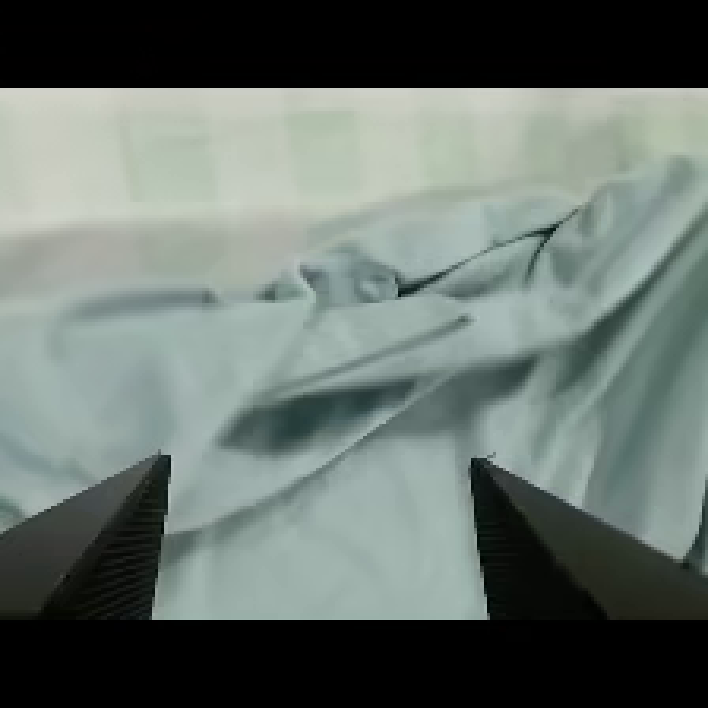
Along the camera's viewing axis, the spot at x=551, y=469 is 43.5 cm out.
Along the camera's viewing axis, the spot at x=485, y=210 is 42.0 cm out.
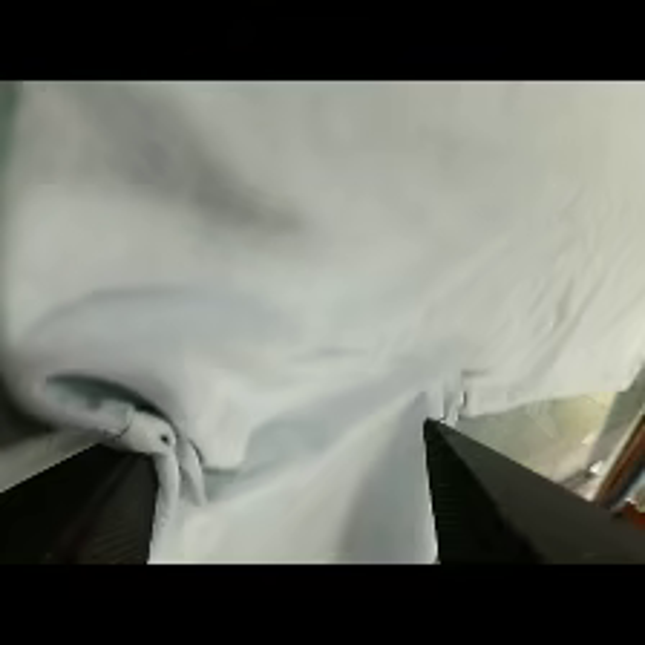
Along the camera's viewing axis, the spot at x=462, y=99 is 19.0 cm out.
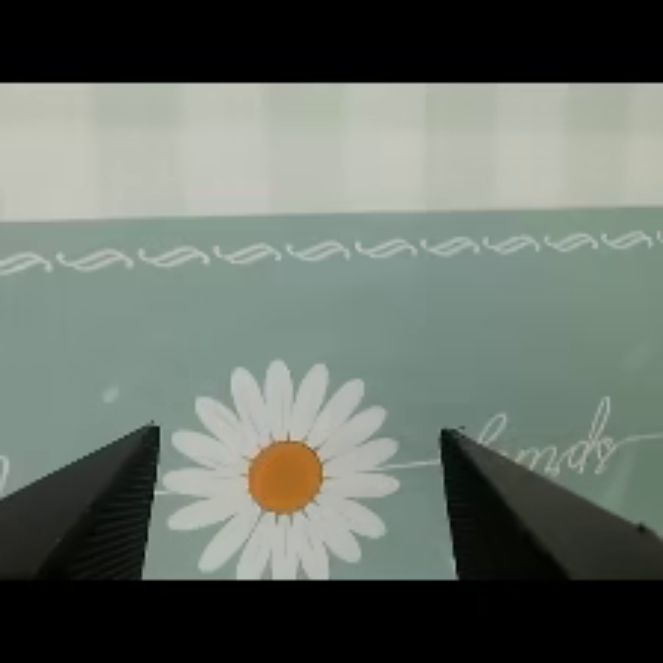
Along the camera's viewing axis, the spot at x=167, y=211 is 32.9 cm out.
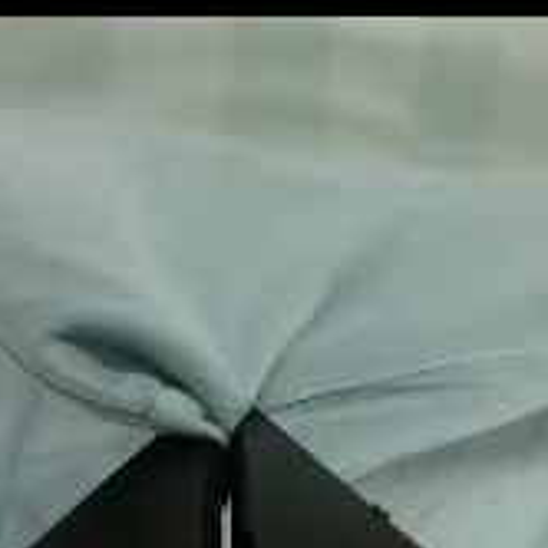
Along the camera's viewing axis, the spot at x=407, y=61 is 30.4 cm out.
